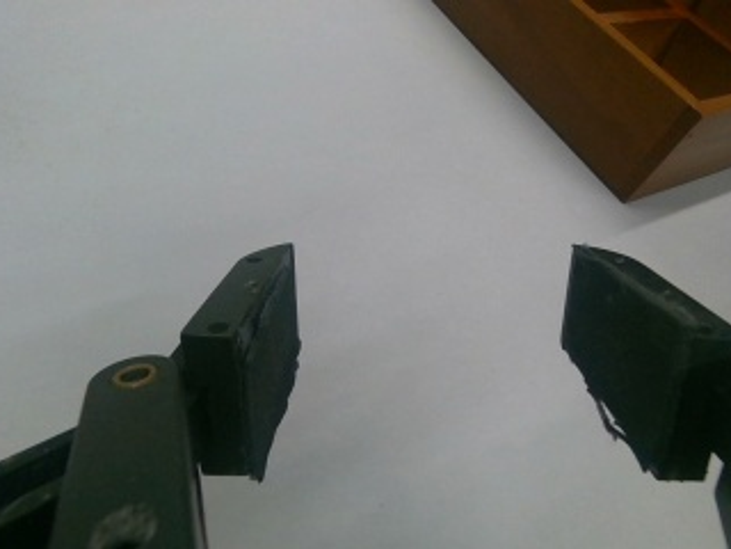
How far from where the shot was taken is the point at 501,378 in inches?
6.34

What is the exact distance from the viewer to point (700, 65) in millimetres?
232

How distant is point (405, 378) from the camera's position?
156 millimetres

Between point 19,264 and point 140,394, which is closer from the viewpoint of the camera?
point 140,394

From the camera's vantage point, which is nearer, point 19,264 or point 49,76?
point 19,264

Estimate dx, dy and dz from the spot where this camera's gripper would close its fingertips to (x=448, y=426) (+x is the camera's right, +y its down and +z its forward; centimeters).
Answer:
(1.2, 4.4, 3.7)

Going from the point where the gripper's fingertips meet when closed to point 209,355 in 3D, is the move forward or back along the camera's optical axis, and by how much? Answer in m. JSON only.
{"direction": "back", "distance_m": 0.040}

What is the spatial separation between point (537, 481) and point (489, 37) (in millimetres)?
226

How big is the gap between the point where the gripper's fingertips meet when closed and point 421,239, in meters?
0.081

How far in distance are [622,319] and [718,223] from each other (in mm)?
195

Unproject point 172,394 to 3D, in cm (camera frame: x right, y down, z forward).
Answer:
(-2.5, 1.6, 6.5)

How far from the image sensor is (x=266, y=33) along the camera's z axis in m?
0.254

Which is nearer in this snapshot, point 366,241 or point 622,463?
point 622,463

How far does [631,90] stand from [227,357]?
0.678ft

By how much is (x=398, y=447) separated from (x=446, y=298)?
57 millimetres

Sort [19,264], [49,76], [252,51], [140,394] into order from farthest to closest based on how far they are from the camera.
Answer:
1. [252,51]
2. [49,76]
3. [19,264]
4. [140,394]

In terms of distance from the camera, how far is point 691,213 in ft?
0.756

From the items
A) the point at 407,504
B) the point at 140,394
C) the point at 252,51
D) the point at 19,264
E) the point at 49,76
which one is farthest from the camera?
the point at 252,51

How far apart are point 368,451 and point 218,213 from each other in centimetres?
9.9

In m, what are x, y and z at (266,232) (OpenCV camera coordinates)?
(-0.035, -0.015, 0.179)

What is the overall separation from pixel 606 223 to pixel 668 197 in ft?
0.153

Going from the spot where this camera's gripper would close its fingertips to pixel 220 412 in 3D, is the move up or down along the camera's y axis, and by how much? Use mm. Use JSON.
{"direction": "down", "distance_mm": 18}

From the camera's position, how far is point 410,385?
0.155m

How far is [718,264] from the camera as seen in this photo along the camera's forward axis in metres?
0.213

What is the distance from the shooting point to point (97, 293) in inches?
6.08

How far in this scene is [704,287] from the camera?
0.203 m

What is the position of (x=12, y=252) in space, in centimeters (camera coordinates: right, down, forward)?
(-11.0, -0.7, 15.8)
